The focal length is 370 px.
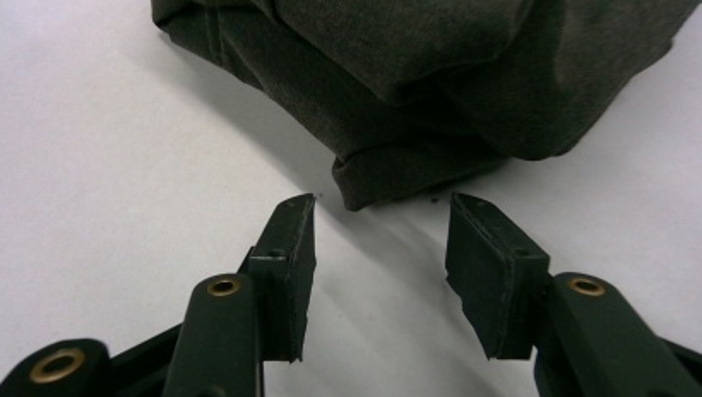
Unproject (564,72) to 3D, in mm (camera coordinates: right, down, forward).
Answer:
(48, -29, 84)

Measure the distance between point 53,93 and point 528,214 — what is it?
20.4 cm

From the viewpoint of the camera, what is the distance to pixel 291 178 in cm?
13.7

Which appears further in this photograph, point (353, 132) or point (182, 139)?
point (182, 139)

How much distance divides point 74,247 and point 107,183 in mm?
26

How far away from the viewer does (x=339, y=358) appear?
0.344 ft

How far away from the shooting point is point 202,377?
0.047 meters

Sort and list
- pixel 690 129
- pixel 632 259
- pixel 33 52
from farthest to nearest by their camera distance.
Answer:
pixel 33 52 → pixel 690 129 → pixel 632 259

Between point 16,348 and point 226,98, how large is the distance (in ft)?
0.363

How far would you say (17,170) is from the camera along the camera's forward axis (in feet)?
0.471

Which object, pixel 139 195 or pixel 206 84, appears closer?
pixel 139 195

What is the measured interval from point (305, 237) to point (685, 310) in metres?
0.113

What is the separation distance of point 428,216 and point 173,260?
86 mm

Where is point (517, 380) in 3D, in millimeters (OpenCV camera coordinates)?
(45, 49, 100)

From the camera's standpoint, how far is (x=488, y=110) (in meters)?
0.090

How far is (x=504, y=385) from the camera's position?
3.93 inches

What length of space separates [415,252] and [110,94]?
148mm

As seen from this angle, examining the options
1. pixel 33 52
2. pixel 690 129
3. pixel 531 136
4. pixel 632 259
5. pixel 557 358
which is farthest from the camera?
pixel 33 52

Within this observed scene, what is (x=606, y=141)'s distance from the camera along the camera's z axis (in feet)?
0.453

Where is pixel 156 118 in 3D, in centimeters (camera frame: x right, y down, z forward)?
(-8.1, -3.3, 15.5)

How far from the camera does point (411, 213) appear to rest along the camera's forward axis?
0.417ft

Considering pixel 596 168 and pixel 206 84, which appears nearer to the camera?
pixel 596 168

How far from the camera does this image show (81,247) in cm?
12.6
